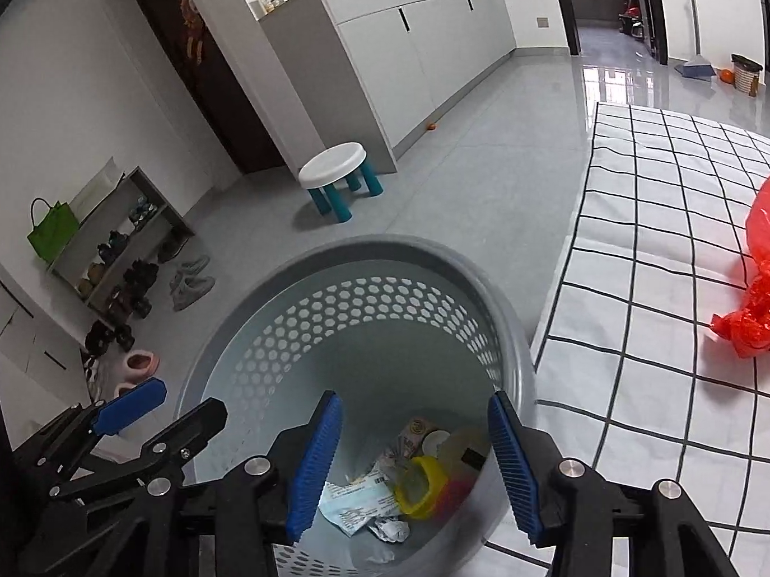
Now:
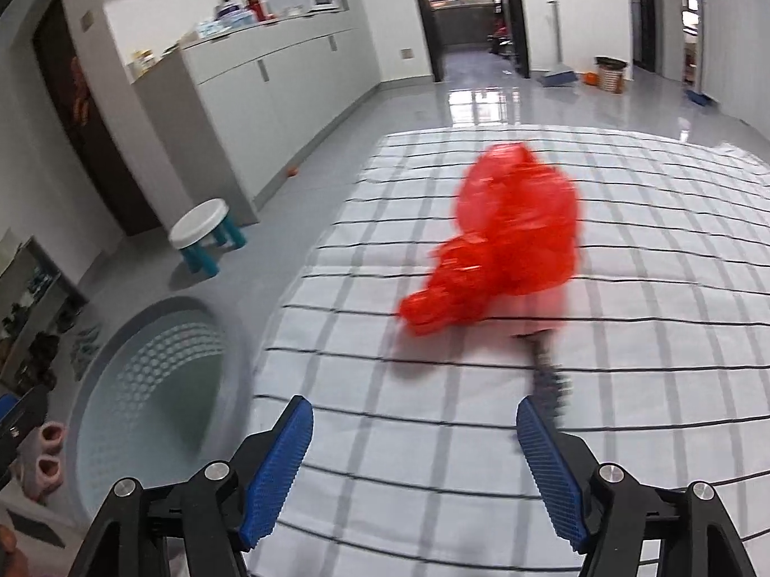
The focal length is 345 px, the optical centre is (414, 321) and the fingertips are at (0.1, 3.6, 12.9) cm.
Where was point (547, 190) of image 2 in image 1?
out of view
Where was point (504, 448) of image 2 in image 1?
out of view
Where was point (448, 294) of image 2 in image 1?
out of view
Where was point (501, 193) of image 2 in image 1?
out of view
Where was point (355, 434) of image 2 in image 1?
[677, 464]
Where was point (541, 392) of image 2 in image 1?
out of view
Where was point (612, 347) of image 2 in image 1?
out of view
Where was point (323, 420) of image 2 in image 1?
[638, 443]
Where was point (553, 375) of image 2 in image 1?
out of view
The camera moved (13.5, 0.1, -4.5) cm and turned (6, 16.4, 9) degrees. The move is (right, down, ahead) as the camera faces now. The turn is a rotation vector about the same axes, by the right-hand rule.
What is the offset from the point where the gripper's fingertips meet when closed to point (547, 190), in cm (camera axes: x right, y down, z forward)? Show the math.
Same point in image 1: out of view, so can't triangulate
Estimated depth ≈ 18.1 cm
Right of the camera ≈ 7.8 cm
Down from the camera ≈ -7.7 cm
Offset = (right, down, depth) - fingertips = (7.8, -7.7, 18.1) - (0.1, 3.6, 12.9) = (7.7, -11.3, 5.2) cm
Between the fingers? no
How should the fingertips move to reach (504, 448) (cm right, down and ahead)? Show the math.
Same point in image 1: out of view, so can't triangulate
Estimated depth ≈ 17.4 cm
Right of the camera ≈ 4.9 cm
Down from the camera ≈ 6.9 cm
Offset = (right, down, depth) - fingertips = (4.9, 6.9, 17.4) - (0.1, 3.6, 12.9) = (4.8, 3.3, 4.5) cm
Between the fingers? no
